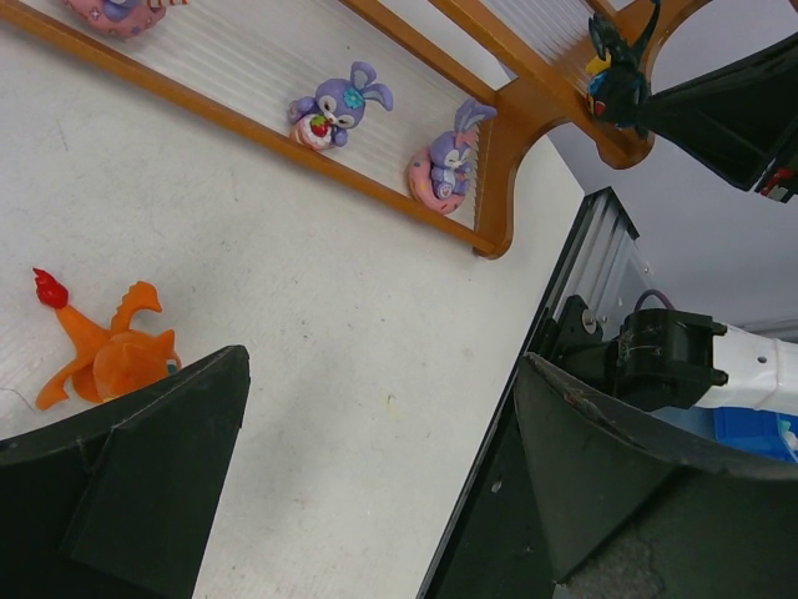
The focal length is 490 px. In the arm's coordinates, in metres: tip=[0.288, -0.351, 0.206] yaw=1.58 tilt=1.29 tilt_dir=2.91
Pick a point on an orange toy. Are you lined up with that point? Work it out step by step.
Orange toy: pixel (106, 350)
Where the gripper would land if lowered vertically: (191, 408)
Gap right in the picture ≈ -0.055 m
Gap up in the picture ≈ 0.020 m
Picture right, in the arm's axes = (cos(yaw), sin(yaw)) = (cos(1.58), sin(1.58)) = (-0.009, 1.000)
Picture up, in the arm's axes = (-sin(yaw), cos(yaw)) = (-1.000, -0.009)
Move = gap right × picture right + gap up × picture up = -0.055 × (-0.009, 1.000) + 0.020 × (-1.000, -0.009) = (-0.020, -0.055) m
New position = tip + move = (0.288, -0.351) + (-0.020, -0.055) = (0.268, -0.406) m
Length of the move = √((-0.020)² + (-0.055)²) = 0.059 m
Lined up (within 0.02 m)? 0.059 ≥ 0.02, so no
